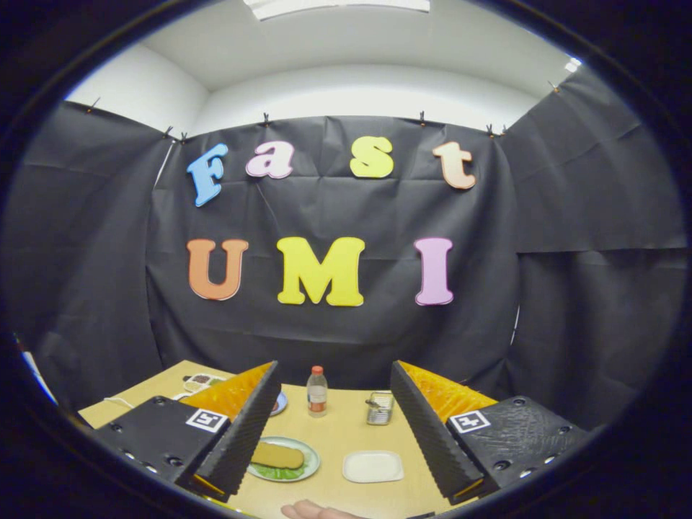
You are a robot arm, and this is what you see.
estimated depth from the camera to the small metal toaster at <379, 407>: 21 inches
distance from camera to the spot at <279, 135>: 38 inches
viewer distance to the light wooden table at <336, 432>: 19 inches
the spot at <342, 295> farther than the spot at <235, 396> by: 33 inches
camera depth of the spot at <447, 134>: 36 inches
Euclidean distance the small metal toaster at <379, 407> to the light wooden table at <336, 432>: 6 inches
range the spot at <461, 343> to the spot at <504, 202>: 30 inches
